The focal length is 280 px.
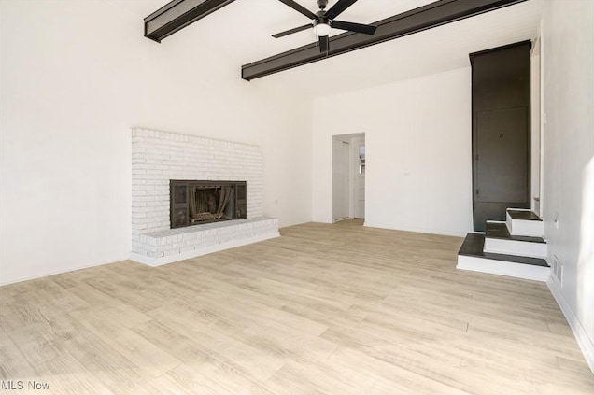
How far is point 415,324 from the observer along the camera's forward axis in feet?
6.58

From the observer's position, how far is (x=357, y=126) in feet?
22.2

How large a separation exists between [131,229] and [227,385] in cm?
313

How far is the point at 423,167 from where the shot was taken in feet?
19.3

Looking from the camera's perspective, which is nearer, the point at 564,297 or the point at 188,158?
the point at 564,297

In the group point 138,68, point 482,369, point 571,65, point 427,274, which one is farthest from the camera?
point 138,68

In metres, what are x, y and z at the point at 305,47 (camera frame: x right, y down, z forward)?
(0.14, -2.42, 4.53)

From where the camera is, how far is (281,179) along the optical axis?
6.52 m

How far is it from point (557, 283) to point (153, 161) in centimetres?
468

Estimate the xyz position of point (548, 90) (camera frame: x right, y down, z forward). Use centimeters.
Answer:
(274, -117, 307)

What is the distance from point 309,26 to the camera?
10.8 feet

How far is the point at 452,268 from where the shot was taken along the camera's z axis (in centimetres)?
333

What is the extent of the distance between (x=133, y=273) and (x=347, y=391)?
2784 mm

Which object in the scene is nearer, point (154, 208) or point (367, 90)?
point (154, 208)

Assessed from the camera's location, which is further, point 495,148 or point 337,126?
point 337,126

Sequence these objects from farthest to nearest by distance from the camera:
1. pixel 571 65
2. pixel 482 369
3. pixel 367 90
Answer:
1. pixel 367 90
2. pixel 571 65
3. pixel 482 369

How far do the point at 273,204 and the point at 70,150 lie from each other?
3737 mm

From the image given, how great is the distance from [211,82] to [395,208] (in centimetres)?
451

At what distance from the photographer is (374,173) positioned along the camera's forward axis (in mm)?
6543

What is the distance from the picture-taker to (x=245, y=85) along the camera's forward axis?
18.0 feet

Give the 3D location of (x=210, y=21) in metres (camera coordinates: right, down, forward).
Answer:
(-1.20, -2.43, 3.90)

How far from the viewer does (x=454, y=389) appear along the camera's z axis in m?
1.36

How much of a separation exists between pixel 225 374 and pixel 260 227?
358cm
